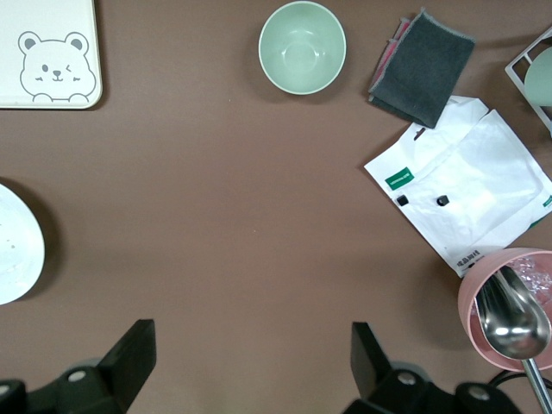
- does the camera sit more than 110cm from the surface at [41, 289]
= No
- Could you estimate how far the surface at [532, 128] is from the camera in cm?
= 52.4
- what depth is the surface at [367, 59] at
Give it in cm.
= 50.4
- in the picture how much farther away the surface at [450, 344] is than the surface at [155, 68]
Give it in cm.
= 9.6
